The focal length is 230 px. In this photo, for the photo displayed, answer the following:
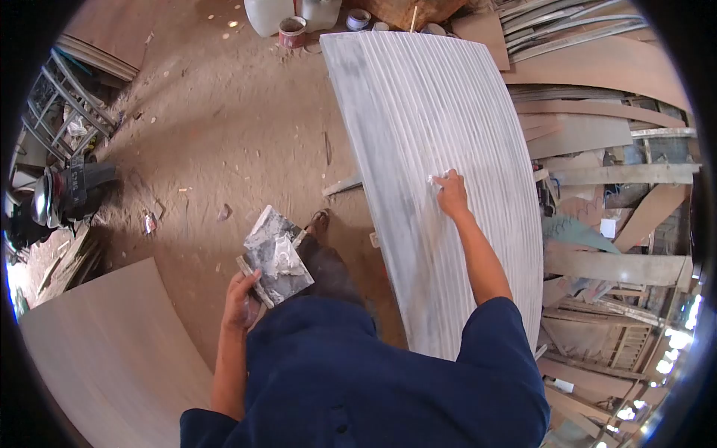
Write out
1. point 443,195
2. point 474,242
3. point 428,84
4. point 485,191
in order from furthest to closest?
point 485,191 → point 428,84 → point 443,195 → point 474,242

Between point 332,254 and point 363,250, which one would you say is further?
point 363,250

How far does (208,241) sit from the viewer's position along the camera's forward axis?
1.15m

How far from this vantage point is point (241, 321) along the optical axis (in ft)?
1.13

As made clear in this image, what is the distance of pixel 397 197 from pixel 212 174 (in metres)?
1.15

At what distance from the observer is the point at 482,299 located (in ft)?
1.20

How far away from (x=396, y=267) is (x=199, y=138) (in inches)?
54.06

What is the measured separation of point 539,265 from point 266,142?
5.083 feet

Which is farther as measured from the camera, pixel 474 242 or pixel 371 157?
pixel 371 157

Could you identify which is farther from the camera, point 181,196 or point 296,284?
point 181,196

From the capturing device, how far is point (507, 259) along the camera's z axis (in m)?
0.72

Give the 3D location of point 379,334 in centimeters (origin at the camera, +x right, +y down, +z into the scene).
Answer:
(4.8, 25.6, 49.4)

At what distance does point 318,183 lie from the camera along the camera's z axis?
129.4 centimetres

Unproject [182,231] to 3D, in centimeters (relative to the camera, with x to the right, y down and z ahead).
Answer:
(-109.7, 4.0, 112.0)

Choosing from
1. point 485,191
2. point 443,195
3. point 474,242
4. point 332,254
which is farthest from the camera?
point 332,254

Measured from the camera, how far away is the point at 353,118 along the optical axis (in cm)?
57.1

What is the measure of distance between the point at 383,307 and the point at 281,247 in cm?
120.1

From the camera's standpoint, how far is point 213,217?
116.3cm

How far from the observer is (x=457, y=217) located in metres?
0.50

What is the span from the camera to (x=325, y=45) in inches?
20.93

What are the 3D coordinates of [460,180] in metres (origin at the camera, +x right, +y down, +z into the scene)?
(0.269, -0.117, 0.559)

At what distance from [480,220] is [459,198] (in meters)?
0.22

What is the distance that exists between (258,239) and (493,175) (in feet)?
2.42
